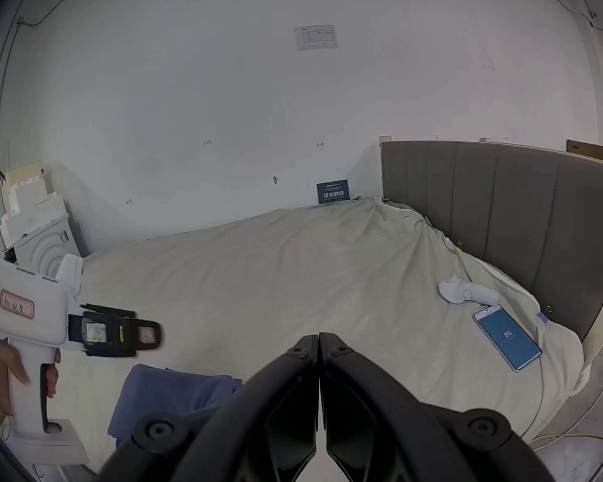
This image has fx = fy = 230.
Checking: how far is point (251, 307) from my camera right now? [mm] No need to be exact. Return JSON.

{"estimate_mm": 514}

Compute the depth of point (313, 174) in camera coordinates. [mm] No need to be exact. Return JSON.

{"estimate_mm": 1220}

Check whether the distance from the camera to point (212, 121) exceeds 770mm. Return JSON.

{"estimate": true}

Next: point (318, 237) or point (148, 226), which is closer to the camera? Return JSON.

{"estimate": "point (318, 237)"}

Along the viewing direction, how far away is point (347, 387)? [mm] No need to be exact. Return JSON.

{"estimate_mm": 68}

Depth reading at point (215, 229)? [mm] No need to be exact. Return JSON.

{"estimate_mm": 1150}

